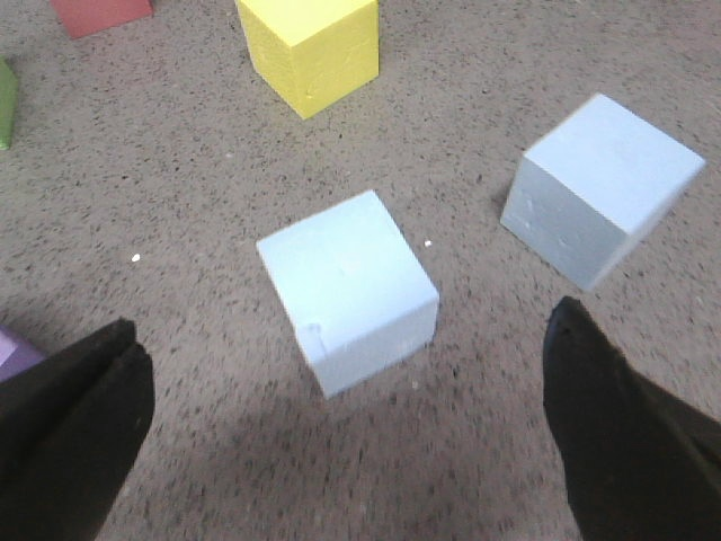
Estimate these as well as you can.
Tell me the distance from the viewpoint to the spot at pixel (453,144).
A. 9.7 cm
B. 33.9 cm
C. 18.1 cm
B
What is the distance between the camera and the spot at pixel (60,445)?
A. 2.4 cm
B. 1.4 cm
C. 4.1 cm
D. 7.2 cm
D
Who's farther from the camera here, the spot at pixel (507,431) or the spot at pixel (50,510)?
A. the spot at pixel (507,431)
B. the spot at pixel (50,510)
A
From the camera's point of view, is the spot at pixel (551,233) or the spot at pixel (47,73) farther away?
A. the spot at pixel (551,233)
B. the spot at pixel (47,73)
B
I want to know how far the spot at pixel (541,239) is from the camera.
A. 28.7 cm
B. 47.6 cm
A
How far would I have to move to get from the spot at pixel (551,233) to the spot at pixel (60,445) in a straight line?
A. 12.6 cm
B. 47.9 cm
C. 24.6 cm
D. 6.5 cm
C
